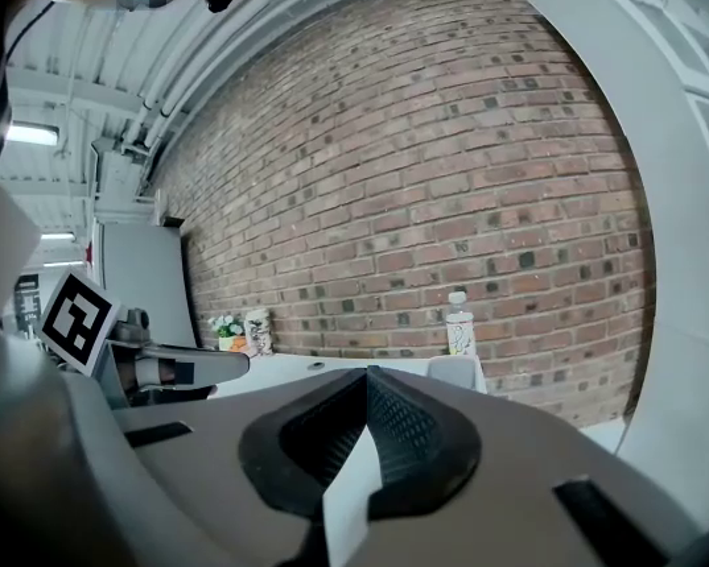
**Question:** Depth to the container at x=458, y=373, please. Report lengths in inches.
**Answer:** From the lens, the container at x=458, y=373 is about 12.6 in away.

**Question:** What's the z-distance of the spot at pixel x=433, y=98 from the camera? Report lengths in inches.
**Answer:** The spot at pixel x=433, y=98 lies at roughly 17.0 in from the camera.

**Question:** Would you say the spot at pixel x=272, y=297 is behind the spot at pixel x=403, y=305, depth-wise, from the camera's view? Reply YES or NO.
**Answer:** YES

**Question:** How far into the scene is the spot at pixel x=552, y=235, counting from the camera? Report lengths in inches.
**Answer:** In this image, the depth of the spot at pixel x=552, y=235 is roughly 14.3 in.

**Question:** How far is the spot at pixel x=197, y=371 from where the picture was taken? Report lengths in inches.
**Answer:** The spot at pixel x=197, y=371 is at a depth of 5.6 in.

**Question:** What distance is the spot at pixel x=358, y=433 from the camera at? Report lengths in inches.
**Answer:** The spot at pixel x=358, y=433 sits 3.9 in from the camera.

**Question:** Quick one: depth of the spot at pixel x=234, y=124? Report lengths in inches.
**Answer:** Measured from the camera, the spot at pixel x=234, y=124 is 32.6 in away.

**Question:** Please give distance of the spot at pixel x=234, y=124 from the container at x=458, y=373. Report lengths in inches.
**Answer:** The estimated distance from the container at x=458, y=373 to the spot at pixel x=234, y=124 is 56.6 in.

